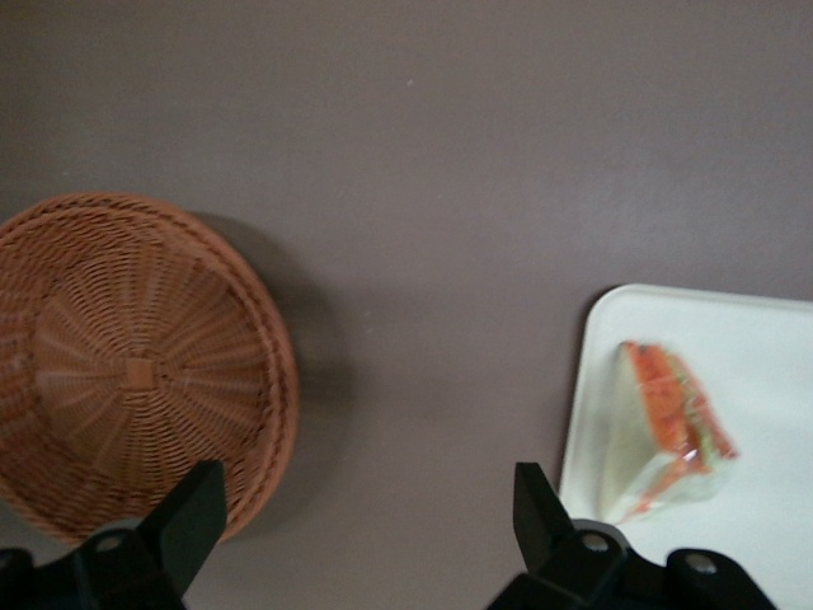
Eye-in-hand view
How far is it, along the gripper's heading, from the fingertips to the basket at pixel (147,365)? (in cm)
24.6

gripper to the basket: go left or go right?
left

